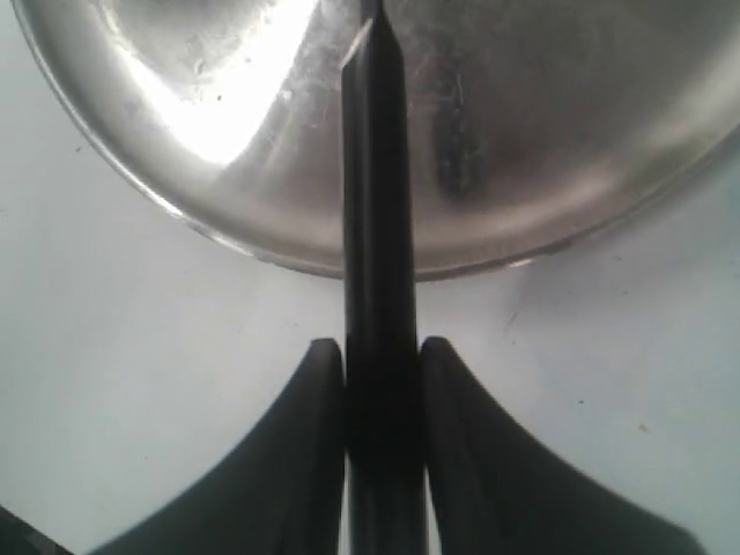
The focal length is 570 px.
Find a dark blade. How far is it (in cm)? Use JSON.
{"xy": [376, 174], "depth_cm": 11.2}
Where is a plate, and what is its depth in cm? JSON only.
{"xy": [175, 208], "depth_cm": 19.3}
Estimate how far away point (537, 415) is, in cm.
18.5
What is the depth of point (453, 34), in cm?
17.7
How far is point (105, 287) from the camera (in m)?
0.222
